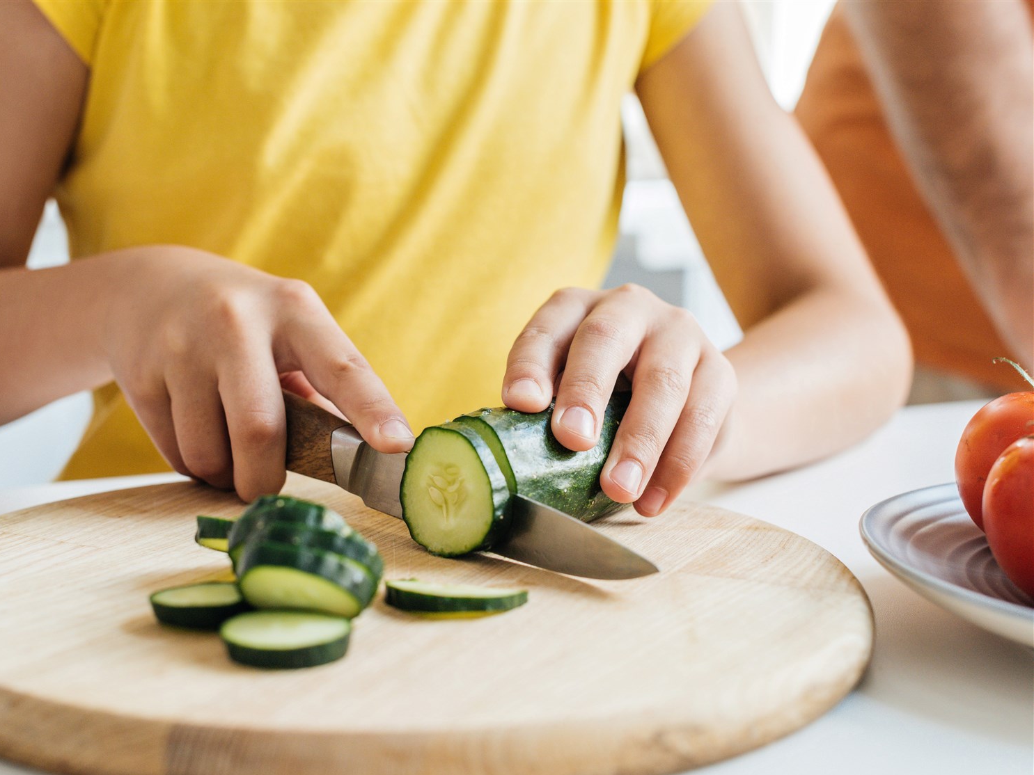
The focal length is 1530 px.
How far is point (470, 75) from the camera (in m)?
0.877
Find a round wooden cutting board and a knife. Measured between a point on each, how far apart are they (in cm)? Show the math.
Round wooden cutting board: pixel (401, 681), depth ≈ 48.0 cm
Knife: pixel (384, 477), depth ≈ 62.7 cm
Offset in the image plane ≈ 5.8 cm
Depth offset = 62.7 - 48.0 = 14.7 cm
Straight-line distance = sqrt(offset in the image plane^2 + depth offset^2) = sqrt(5.8^2 + 14.7^2) = 15.8 cm
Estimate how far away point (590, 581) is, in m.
0.560
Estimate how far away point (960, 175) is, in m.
0.885
